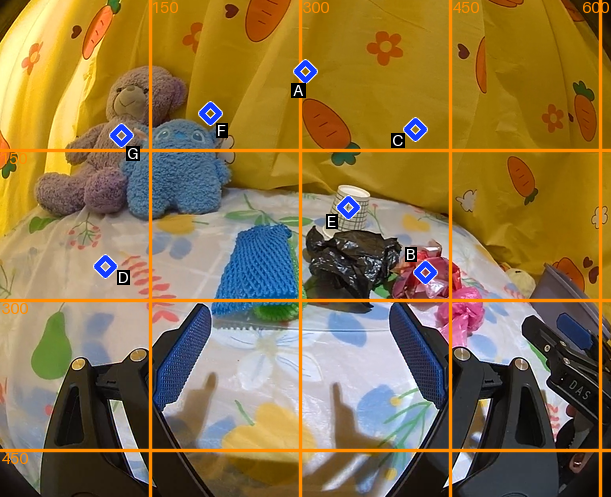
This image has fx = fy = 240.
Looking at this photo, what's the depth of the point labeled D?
Somewhere near 21.9 centimetres.
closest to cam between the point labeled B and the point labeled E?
The point labeled B.
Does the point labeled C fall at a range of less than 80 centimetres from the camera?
yes
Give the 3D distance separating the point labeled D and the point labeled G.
I get 31.2 centimetres.
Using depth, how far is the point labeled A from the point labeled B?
Looks like 40.5 centimetres.
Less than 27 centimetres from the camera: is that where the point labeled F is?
no
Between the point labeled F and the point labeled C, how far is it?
It's about 40.8 centimetres.
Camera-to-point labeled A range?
36.7 centimetres, roughly.
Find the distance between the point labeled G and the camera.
Its depth is about 34.5 centimetres.
